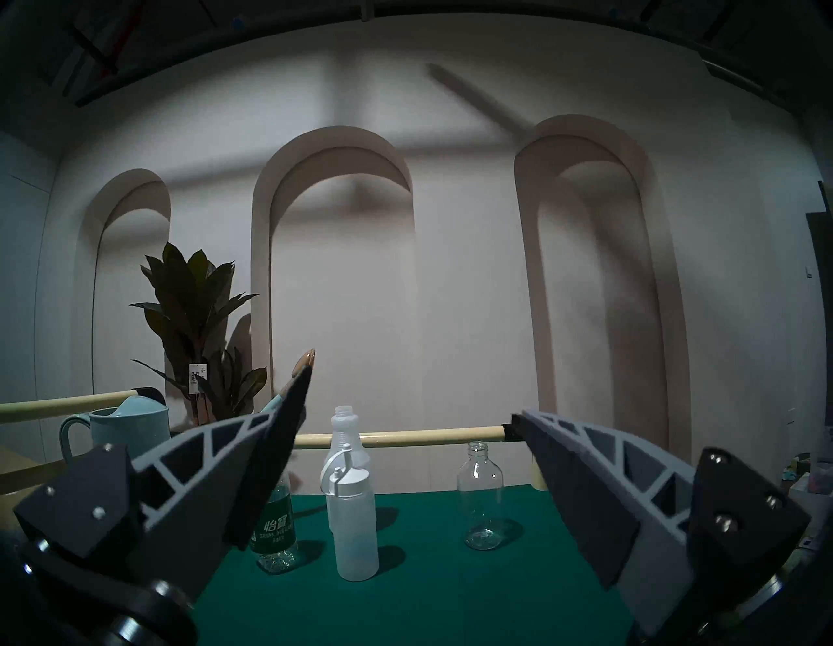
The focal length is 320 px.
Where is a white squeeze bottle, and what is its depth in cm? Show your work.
Pixel: (345, 485)
Edge pixels: (328, 516), (374, 507)
Size in the image = sqrt((374 - 328)**2 + (516 - 507)**2) = 47 px
Physical size ~ 5.4 cm
Depth = focal length * physical size / size in the image = 320 * 5.4 / 47 = 36.8 cm
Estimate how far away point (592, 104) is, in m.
1.50
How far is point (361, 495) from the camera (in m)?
0.35
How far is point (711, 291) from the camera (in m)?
1.39
